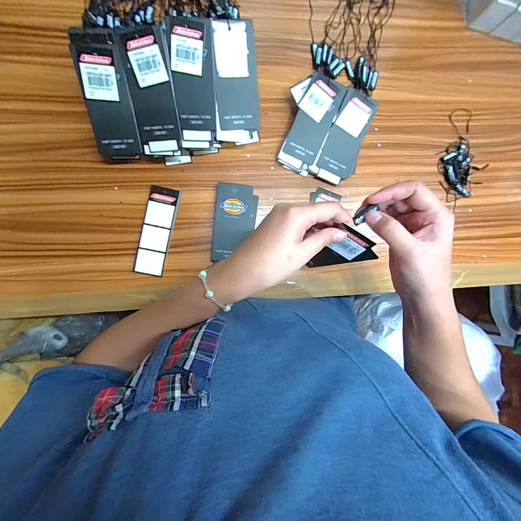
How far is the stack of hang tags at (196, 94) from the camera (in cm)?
30.1
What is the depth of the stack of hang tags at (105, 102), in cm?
29.2
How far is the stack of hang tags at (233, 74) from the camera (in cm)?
30.7
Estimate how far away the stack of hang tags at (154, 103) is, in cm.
29.8
